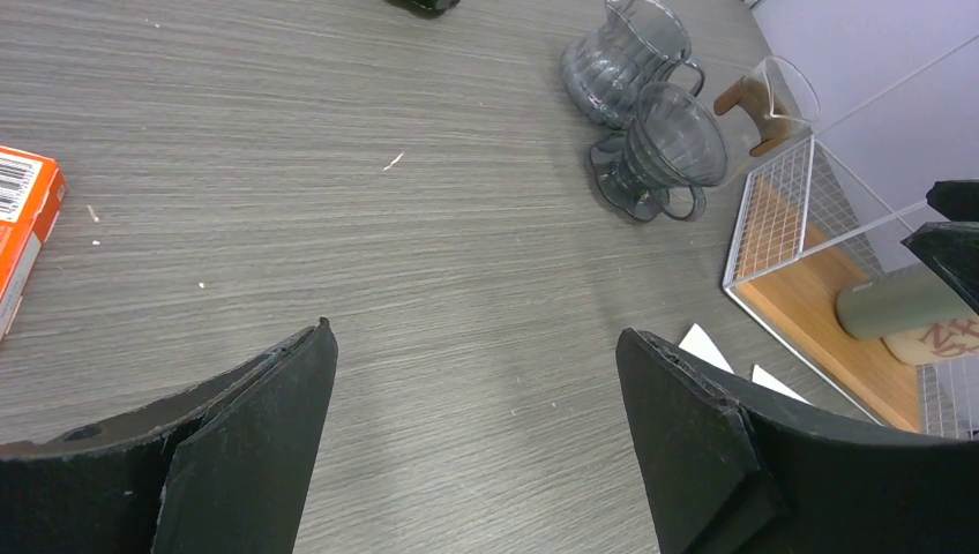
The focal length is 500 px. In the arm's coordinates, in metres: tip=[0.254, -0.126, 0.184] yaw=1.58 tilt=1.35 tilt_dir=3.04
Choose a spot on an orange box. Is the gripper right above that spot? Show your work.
Orange box: pixel (31, 179)
Going straight down, the gripper lands at: (349, 427)
Gap right in the image ≈ -0.174 m
Gap up in the image ≈ 0.103 m
Image right, in the arm's axes = (cos(yaw), sin(yaw)) = (cos(1.58), sin(1.58)) = (-0.009, 1.000)
Image up, in the arm's axes = (-sin(yaw), cos(yaw)) = (-1.000, -0.009)
Move = gap right · image right + gap up · image up = -0.174 · (-0.009, 1.000) + 0.103 · (-1.000, -0.009) = (-0.101, -0.175) m
Target = tip + move = (0.254, -0.126) + (-0.101, -0.175) = (0.153, -0.301) m
Length of the move = √((-0.101)² + (-0.175)²) = 0.202 m
Lined up (within 0.02 m)? 0.202 ≥ 0.02, so no
